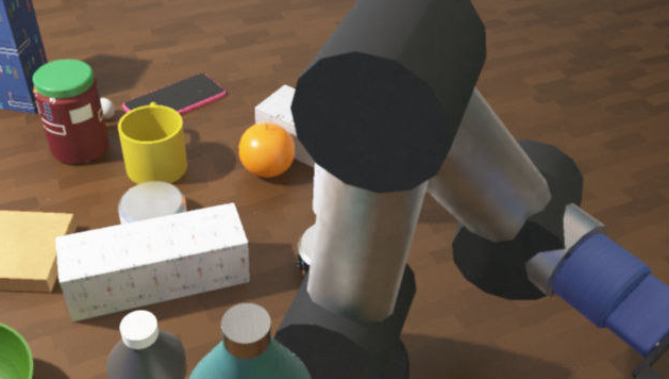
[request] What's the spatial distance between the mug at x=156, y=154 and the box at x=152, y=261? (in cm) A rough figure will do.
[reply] 21 centimeters
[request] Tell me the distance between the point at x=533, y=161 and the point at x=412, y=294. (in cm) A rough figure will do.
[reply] 18 centimeters
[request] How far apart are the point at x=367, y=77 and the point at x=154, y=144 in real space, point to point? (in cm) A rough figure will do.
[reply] 55 centimeters
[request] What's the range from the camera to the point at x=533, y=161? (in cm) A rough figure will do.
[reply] 67 centimeters
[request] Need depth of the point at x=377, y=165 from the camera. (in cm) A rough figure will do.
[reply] 47 centimeters
